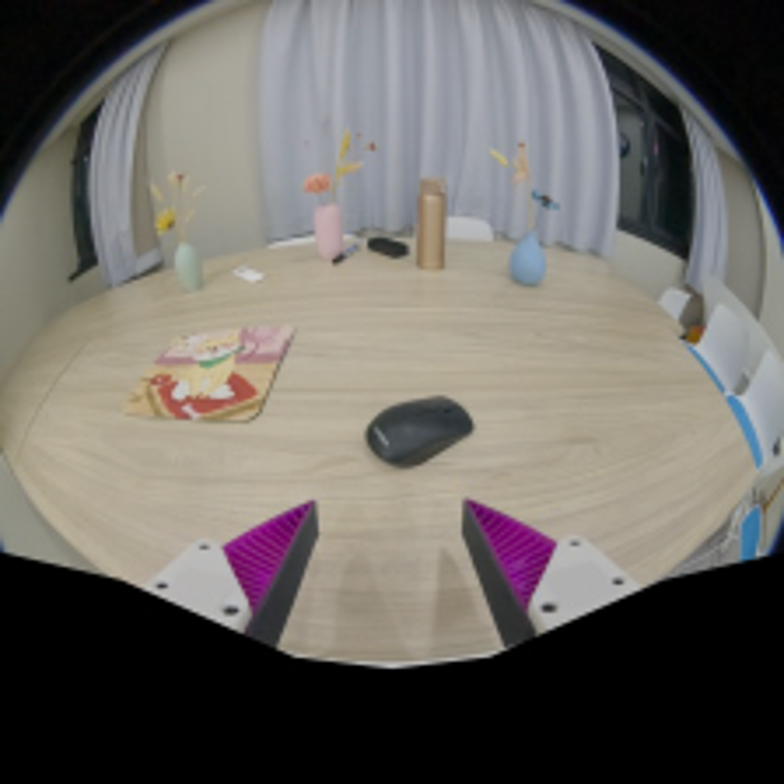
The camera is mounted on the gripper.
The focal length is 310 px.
### To set a block down between the dark grey mouse and the blue vase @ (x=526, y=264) in the image, which side of the blue vase should it go on, left or right?
(A) right
(B) left
(B)

### Which would survive longer if the image were gradually cropped from the left: the blue vase or the dark grey mouse?
(A) the dark grey mouse
(B) the blue vase
(B)

### If the photo is trimmed a little at a time from the bottom, which of the dark grey mouse or the blue vase gets cut off first?
(A) the blue vase
(B) the dark grey mouse
(B)

### If the dark grey mouse were picked up and set down right beside the blue vase, would it have moved mostly toward the camera or away from the camera?
(A) toward the camera
(B) away from the camera
(B)

### Suppose you tipped the photo onto its side so its top edge faced right. Which of the dark grey mouse or the tan bottle @ (x=432, y=229) would sit nearer the left edge?
(A) the dark grey mouse
(B) the tan bottle
(A)

